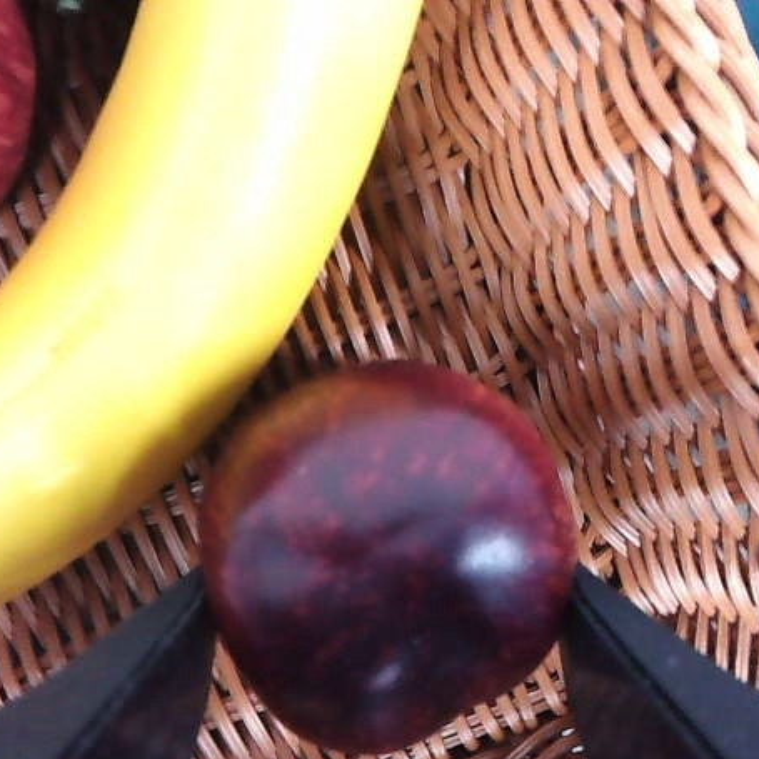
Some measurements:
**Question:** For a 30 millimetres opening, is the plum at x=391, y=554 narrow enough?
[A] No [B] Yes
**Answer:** [A]

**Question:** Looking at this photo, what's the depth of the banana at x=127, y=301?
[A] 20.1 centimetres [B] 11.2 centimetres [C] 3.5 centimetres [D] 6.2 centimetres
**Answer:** [B]

